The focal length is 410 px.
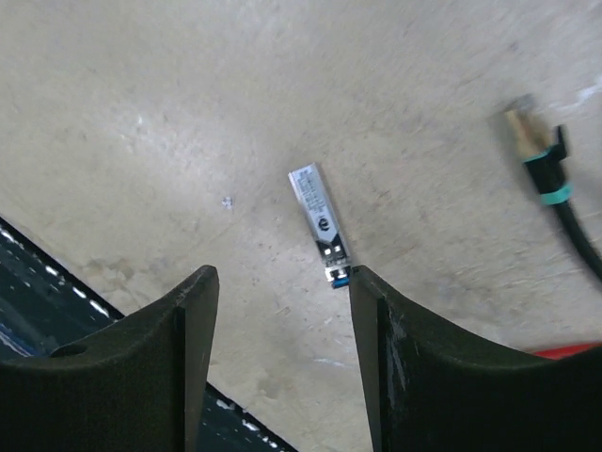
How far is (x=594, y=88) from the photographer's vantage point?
0.16m

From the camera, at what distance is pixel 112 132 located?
203 mm

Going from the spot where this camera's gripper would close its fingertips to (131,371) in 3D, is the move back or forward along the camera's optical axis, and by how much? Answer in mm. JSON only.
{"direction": "back", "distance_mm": 83}

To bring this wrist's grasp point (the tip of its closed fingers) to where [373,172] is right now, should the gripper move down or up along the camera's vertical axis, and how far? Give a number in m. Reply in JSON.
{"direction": "up", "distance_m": 0.052}

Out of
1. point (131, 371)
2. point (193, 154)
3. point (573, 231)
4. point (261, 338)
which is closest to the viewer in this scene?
point (131, 371)

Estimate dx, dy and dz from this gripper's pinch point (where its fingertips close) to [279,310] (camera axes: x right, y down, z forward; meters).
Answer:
(-0.005, 0.016, 0.066)

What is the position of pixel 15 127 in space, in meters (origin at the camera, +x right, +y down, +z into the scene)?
(-0.153, -0.053, 0.213)

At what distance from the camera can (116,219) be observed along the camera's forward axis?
0.22 meters

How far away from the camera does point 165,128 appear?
7.76 inches

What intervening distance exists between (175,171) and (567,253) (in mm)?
184

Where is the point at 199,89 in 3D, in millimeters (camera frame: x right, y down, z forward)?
(-47, -63, 189)

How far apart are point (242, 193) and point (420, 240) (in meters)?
0.09

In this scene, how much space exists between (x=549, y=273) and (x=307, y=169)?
117 mm

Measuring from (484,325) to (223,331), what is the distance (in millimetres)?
134

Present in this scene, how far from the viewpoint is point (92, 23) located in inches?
7.45

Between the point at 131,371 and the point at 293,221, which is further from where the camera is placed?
the point at 293,221

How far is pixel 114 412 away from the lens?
58 mm

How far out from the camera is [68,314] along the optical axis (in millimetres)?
237

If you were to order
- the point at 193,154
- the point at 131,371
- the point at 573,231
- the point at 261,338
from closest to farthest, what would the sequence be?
the point at 131,371 < the point at 573,231 < the point at 193,154 < the point at 261,338

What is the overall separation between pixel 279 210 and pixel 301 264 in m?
0.03

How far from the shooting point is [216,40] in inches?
7.13

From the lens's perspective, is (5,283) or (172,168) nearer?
(172,168)

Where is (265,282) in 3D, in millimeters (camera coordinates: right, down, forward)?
(-18, 29, 210)

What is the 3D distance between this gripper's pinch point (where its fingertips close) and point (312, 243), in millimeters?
57

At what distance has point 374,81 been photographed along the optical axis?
174mm

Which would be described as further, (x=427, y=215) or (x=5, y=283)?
(x=5, y=283)

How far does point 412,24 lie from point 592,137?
85 mm
